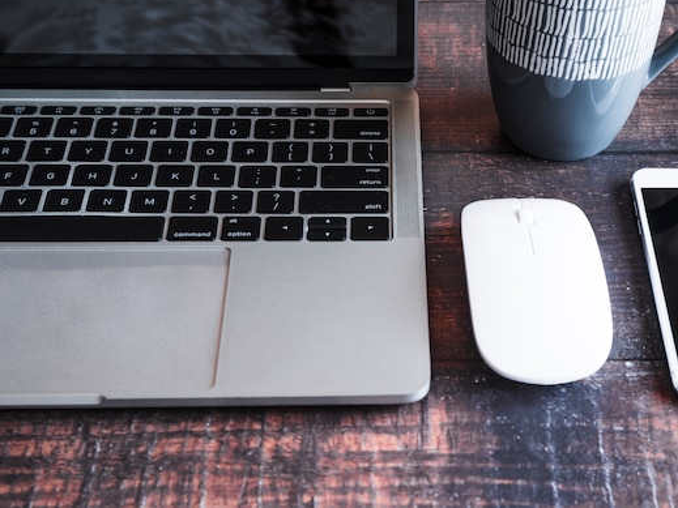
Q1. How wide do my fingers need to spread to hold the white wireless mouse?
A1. Approximately 2.3 inches.

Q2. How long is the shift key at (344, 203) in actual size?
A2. Approximately 1.6 inches.

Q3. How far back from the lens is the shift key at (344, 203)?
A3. Approximately 21.2 inches.

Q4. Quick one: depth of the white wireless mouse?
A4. Approximately 19.6 inches.

